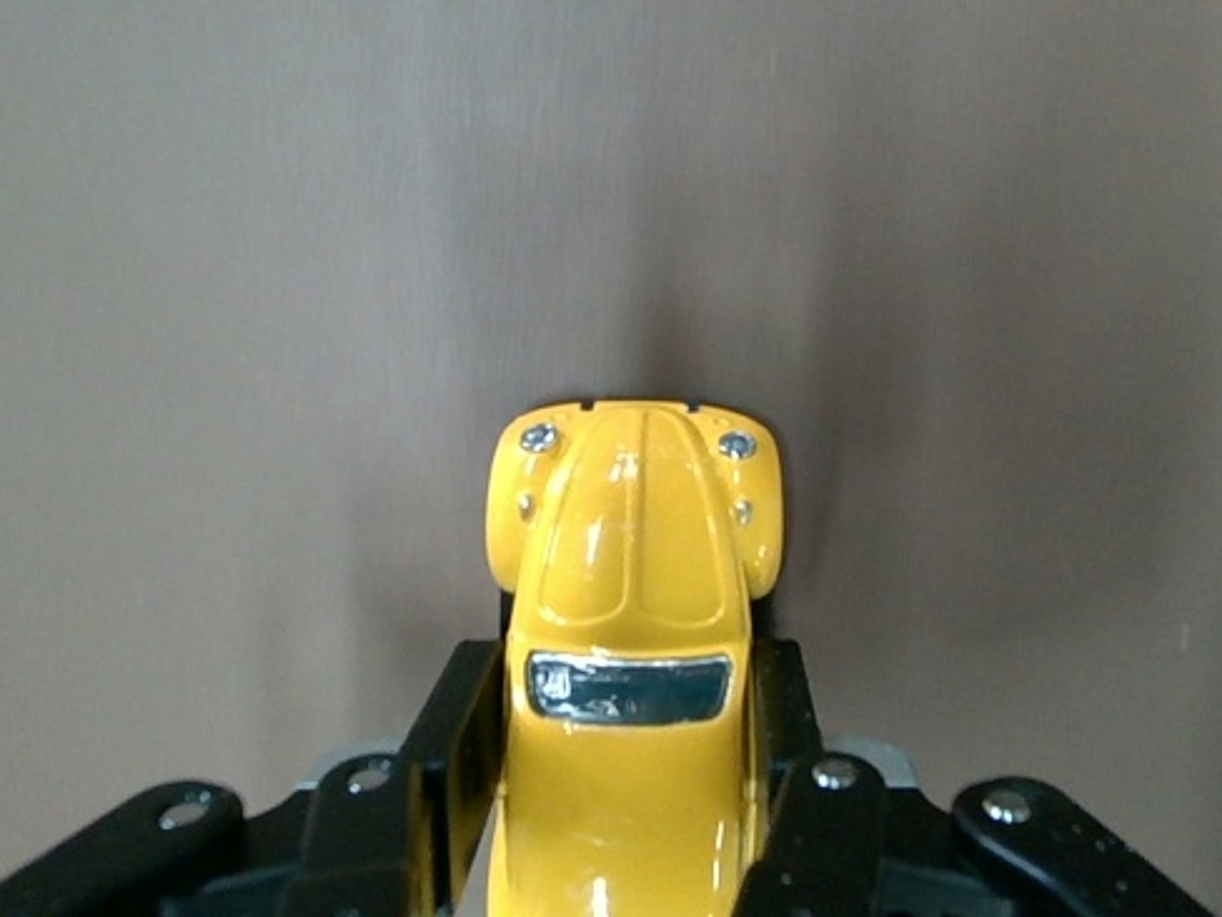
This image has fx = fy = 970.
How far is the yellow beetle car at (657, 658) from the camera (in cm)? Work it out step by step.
Actual span ≈ 3.5 cm
Edges: (507, 658), (749, 658)
Span in the image = 749 − 507 = 242 px
Distance = focal length × actual span / span in the image = 970 × 3.5 / 242 = 14.0 cm
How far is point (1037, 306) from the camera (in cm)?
15.9
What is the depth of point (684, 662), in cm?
13.8
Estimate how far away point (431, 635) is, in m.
0.17
